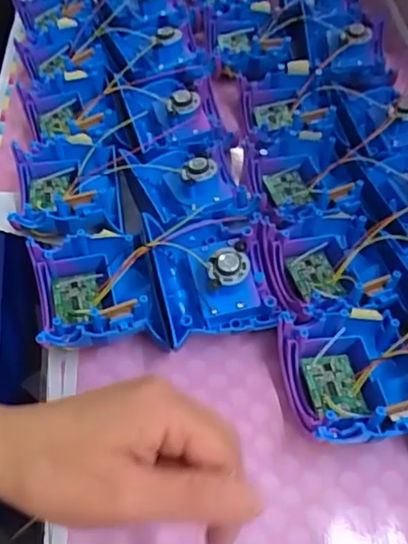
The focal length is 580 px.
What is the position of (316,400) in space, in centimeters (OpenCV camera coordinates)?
(6.4, 7.7, 33.7)

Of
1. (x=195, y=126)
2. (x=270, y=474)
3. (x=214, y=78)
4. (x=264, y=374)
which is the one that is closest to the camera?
(x=270, y=474)

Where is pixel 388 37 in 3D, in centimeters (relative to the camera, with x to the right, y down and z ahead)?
(17.0, -21.6, 59.8)

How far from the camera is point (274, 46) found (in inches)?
21.47

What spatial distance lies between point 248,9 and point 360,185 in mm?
249

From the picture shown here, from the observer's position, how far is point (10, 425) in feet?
0.76

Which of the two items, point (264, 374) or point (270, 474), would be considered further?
point (264, 374)

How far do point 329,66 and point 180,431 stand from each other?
1.347 ft

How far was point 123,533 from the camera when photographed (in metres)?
0.29

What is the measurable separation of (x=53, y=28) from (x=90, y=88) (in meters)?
0.11

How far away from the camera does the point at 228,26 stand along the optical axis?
1.920 feet

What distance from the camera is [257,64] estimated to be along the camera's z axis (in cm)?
53.7

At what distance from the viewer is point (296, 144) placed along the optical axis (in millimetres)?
477

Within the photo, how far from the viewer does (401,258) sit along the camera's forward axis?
40.1cm

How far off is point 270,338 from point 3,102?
0.35m

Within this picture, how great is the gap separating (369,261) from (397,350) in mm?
89

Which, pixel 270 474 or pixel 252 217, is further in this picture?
pixel 252 217

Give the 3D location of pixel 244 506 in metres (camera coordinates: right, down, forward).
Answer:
(0.016, 0.096, 0.226)

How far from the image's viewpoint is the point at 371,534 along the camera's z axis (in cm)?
30.7

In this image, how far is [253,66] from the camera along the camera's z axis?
53.8 cm

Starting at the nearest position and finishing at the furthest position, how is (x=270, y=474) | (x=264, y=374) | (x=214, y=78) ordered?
(x=270, y=474) < (x=264, y=374) < (x=214, y=78)

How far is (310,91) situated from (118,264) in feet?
0.81
